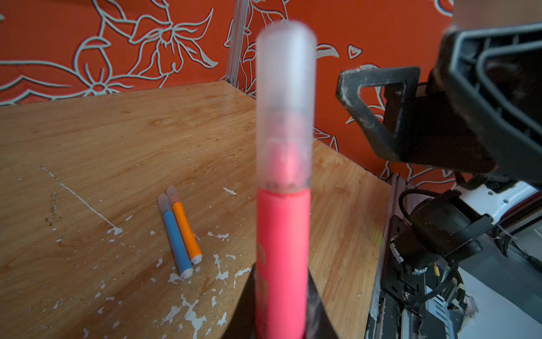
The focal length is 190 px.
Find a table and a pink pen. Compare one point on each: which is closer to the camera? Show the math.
Table: at (117, 141), depth ≈ 38.0 cm
Pink pen: at (282, 249), depth ≈ 4.8 cm
Comparison: 4.8 < 38.0
Closer: pink pen
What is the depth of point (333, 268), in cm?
32.0
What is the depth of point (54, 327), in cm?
18.8
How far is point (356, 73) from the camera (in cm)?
11.6
